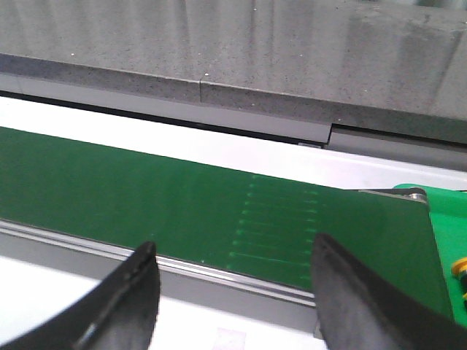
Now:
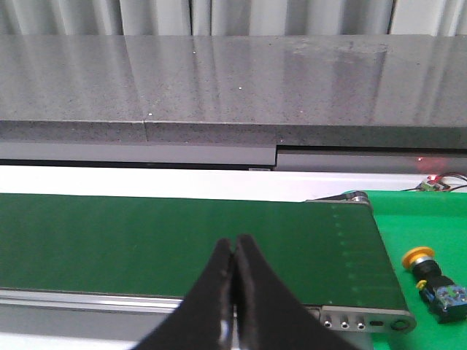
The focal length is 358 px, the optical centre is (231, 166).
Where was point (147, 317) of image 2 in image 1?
[188, 278]
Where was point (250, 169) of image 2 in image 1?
[300, 144]
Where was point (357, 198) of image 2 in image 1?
[414, 195]
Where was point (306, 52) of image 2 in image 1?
[376, 22]
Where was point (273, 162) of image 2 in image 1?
[325, 140]
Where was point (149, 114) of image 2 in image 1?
[206, 75]
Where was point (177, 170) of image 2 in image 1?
[226, 135]
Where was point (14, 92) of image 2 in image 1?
[75, 34]
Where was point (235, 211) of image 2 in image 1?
[285, 189]
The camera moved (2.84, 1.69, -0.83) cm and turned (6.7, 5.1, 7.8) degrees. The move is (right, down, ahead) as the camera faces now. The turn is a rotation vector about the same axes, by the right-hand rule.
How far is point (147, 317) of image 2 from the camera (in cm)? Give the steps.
Same point in image 1: (188, 278)
Lens distortion: small
Corrected for the turn = (188, 278) rotated by (-6.7, -5.1, -7.8) degrees = (172, 335)
Disparity in x = 172 - 147 = 25 px
Pixels from centre = 172 - 231 = -59 px
Depth = (focal length · move right - pixels from centre · move ahead) / disparity = (358 · 2.84 - (-59) · (-0.83)) / 25 = (1016.72 - 48.97) / 25 = 967.75 / 25 = 38.7 cm
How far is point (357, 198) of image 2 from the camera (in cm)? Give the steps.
Same point in image 1: (414, 195)
Lens distortion: small
Corrected for the turn = (414, 195) rotated by (-6.7, -5.1, -7.8) degrees = (382, 213)
Disparity in x = 382 - 357 = 25 px
Pixels from centre = 382 - 231 = 151 px
Depth = (focal length · move right - pixels from centre · move ahead) / disparity = (358 · 2.84 - 151 · (-0.83)) / 25 = (1016.72 - (-125.33)) / 25 = 1142.05 / 25 = 45.7 cm
